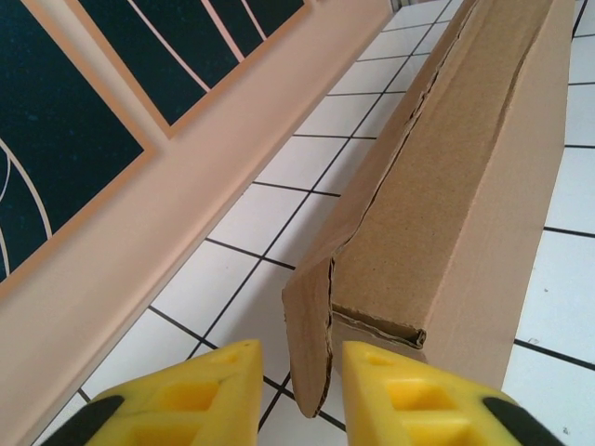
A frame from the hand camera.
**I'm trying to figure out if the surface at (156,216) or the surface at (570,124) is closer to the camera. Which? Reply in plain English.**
The surface at (156,216) and the surface at (570,124) differ in depth, and the closer of them is the surface at (570,124).

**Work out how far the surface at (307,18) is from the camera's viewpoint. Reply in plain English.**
The depth of the surface at (307,18) is 0.570 metres.

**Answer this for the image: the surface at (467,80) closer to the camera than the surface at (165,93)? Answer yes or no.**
yes

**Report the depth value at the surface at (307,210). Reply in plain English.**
The range from the camera to the surface at (307,210) is 0.408 metres.

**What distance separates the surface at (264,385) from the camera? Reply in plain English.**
From the look of it, the surface at (264,385) is 0.287 metres from the camera.

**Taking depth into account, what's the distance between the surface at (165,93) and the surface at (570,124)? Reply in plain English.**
The direct distance between the surface at (165,93) and the surface at (570,124) works out to 0.419 metres.

